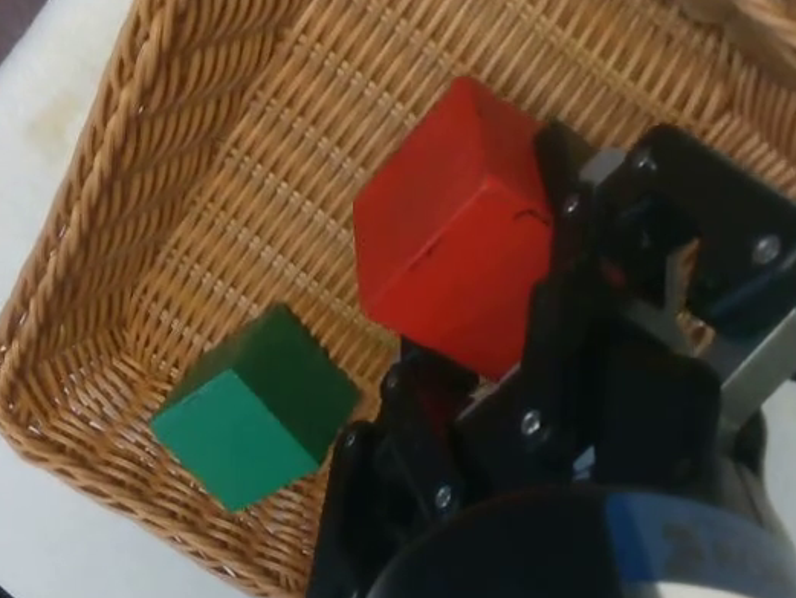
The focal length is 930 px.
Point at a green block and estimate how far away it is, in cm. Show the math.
Pixel: (255, 413)
Opposite edges: (195, 477), (323, 349)
Span in pixels = √((323 − 195)² + (477 − 349)²) = 181 px
Physical span ≈ 6.9 cm
Distance = focal length × physical span ÷ span in pixels = 930 × 6.9 ÷ 181 = 35.5 cm
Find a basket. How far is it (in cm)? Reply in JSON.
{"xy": [255, 97], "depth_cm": 32.4}
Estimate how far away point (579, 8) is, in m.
0.278
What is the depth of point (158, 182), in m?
0.324
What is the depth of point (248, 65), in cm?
30.8
